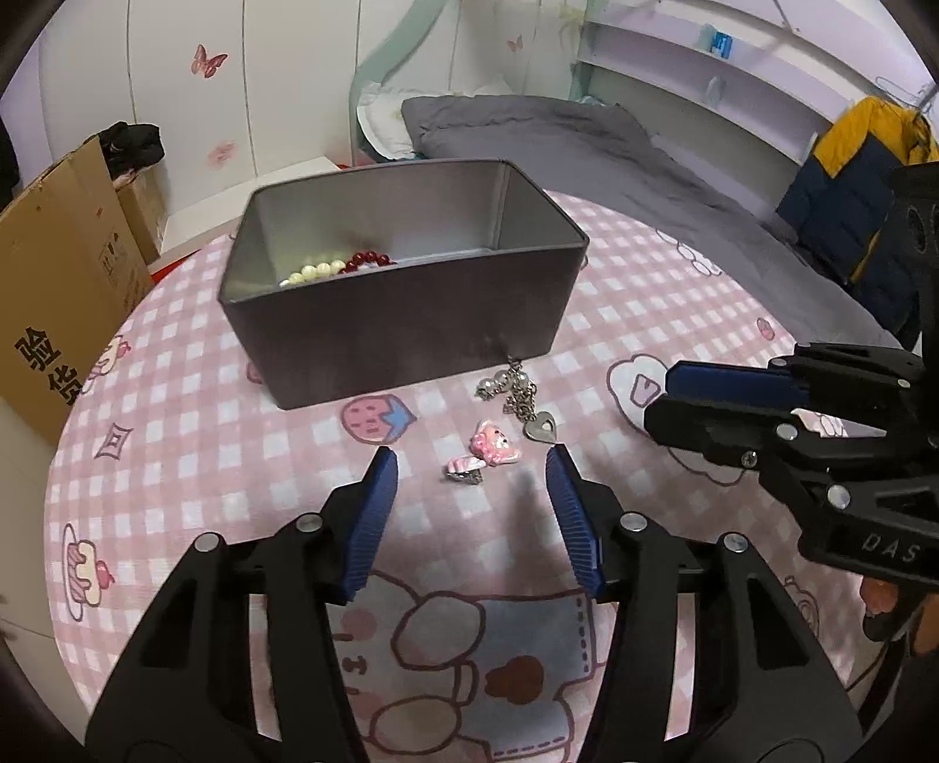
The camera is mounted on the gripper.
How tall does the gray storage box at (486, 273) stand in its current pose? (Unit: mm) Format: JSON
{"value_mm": 65}
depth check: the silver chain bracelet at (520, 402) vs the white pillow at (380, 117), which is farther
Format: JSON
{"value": "white pillow"}
